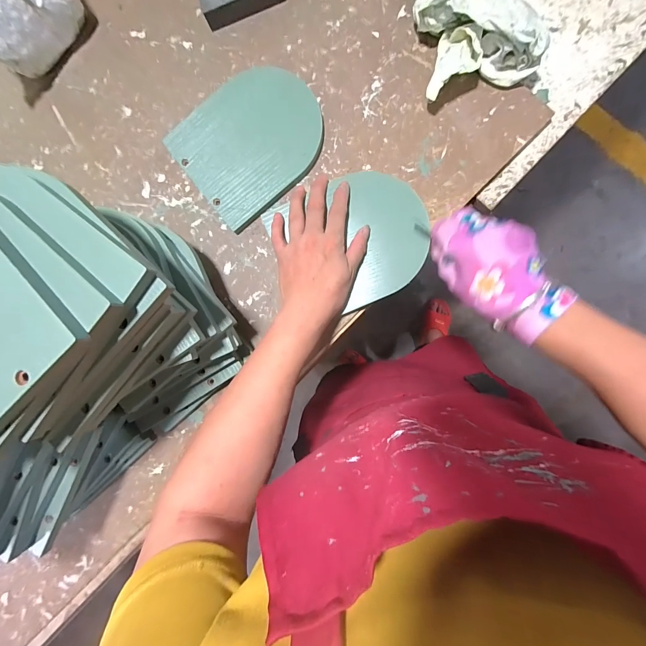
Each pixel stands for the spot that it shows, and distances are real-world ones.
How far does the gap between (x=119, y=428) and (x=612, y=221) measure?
1578mm

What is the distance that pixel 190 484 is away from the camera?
253 millimetres

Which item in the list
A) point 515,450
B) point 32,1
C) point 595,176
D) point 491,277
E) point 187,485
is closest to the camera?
point 515,450

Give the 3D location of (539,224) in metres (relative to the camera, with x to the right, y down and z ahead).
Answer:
(0.786, -0.359, 1.160)

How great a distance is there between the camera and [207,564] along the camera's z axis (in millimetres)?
210

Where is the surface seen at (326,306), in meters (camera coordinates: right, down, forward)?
(0.003, -0.017, 0.325)

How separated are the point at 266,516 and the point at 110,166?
0.45 m

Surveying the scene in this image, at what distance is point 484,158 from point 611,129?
1233mm

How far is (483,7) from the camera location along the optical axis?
0.31m

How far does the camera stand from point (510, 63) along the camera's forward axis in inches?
13.60

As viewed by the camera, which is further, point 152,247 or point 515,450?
point 152,247

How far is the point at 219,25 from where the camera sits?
0.38 meters

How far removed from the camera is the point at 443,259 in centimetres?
32.4

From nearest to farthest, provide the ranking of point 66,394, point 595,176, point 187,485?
point 66,394 → point 187,485 → point 595,176

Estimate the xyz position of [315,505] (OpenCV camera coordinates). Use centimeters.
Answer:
(-0.5, 10.8, 18.9)

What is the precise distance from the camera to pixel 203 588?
0.20m

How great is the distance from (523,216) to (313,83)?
108.3 centimetres

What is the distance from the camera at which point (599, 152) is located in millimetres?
1107

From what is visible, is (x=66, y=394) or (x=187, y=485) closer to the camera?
(x=66, y=394)

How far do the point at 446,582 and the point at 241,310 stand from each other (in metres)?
0.32

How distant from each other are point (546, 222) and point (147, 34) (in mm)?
1282

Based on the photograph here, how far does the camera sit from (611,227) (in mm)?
1153

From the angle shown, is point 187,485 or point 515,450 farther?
point 187,485
